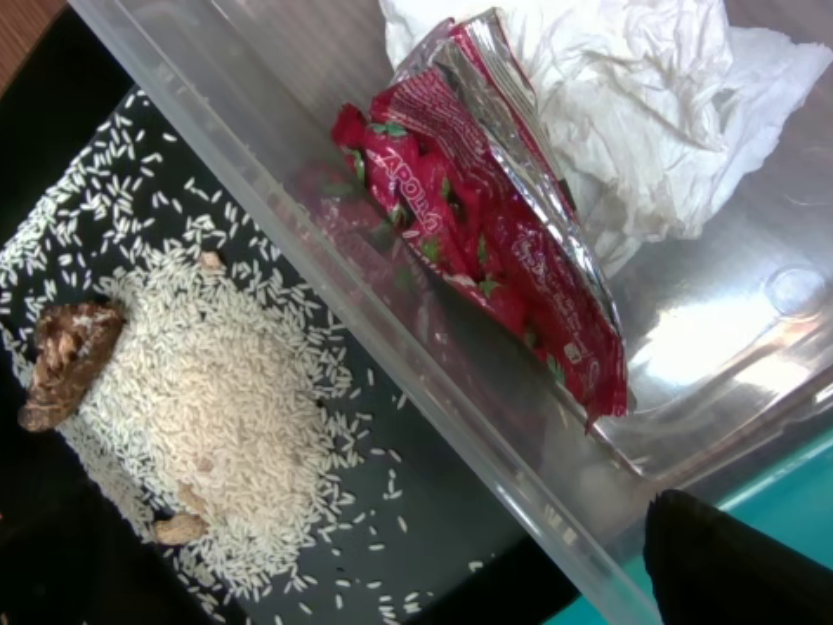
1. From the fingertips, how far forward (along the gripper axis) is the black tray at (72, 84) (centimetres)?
Around 17.3 cm
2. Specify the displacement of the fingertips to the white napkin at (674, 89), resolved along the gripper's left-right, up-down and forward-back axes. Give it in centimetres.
Right by 8.6 cm, up by 5.9 cm, forward by 10.5 cm
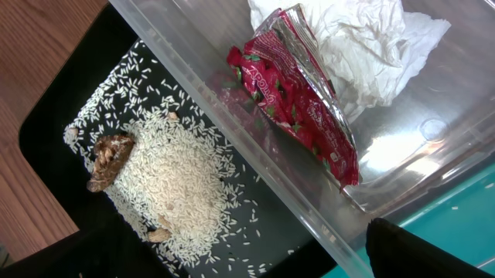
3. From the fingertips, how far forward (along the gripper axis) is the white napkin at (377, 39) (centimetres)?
Around 10.5 cm
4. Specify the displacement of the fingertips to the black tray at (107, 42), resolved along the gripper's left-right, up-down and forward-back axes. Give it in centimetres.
Left by 12.9 cm, up by 5.2 cm, forward by 17.3 cm
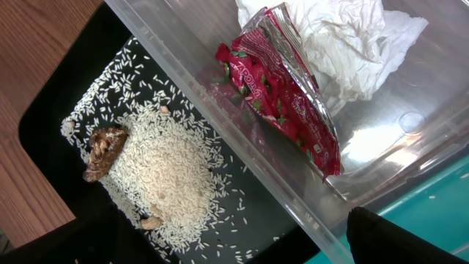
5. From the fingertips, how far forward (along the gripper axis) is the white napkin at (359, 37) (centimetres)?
Around 10.5 cm
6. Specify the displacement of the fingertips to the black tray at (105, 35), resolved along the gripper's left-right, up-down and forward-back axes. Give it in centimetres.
Left by 12.5 cm, up by 5.6 cm, forward by 17.3 cm
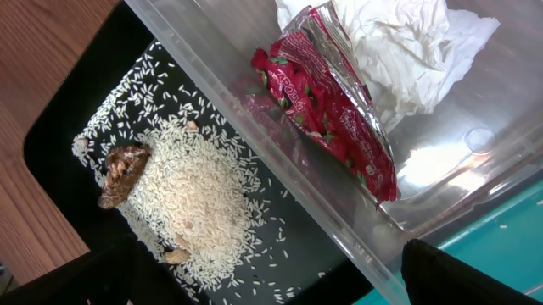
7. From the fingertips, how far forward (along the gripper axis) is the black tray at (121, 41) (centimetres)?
Around 17.0 cm
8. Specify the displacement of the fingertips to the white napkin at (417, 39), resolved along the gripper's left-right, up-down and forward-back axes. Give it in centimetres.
Right by 8.5 cm, up by 6.2 cm, forward by 10.2 cm
